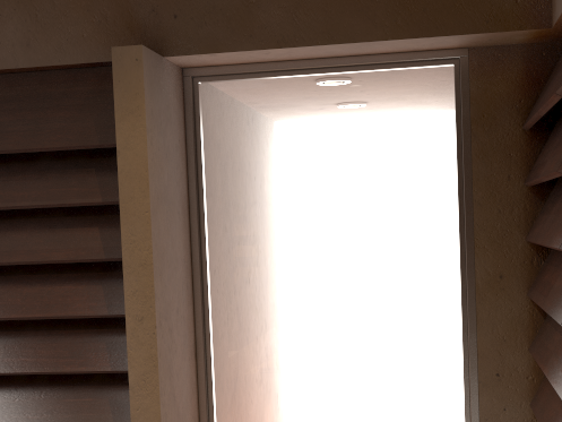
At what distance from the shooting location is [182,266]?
3.50m

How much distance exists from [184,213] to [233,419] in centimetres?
78

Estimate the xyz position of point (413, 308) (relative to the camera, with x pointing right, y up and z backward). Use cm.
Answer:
(47, -35, -354)

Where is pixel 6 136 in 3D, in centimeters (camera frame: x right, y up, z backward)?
(-94, 25, -343)

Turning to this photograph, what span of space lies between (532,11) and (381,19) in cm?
47

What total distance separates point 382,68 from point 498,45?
1.30 ft

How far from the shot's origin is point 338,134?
3.59 meters

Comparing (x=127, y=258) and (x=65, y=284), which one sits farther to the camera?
(x=65, y=284)

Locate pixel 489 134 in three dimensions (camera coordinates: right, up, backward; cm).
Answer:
(71, 26, -348)

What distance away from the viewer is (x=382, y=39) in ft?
10.8

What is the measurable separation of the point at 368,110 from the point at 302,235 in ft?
1.64

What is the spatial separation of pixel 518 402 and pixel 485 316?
1.05ft

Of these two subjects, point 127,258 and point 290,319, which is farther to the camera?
point 290,319

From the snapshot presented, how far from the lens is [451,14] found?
325 cm

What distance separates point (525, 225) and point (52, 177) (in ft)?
5.33

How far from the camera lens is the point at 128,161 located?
3.16m

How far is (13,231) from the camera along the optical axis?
3.46 meters

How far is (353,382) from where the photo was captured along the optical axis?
357 centimetres

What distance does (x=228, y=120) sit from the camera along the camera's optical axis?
12.0ft

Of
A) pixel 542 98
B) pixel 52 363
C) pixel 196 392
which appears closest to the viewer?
pixel 542 98

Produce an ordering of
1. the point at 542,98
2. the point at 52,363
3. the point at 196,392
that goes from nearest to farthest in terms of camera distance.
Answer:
the point at 542,98 < the point at 52,363 < the point at 196,392

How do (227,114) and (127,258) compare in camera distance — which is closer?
(127,258)

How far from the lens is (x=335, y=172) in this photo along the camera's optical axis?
3.59 metres
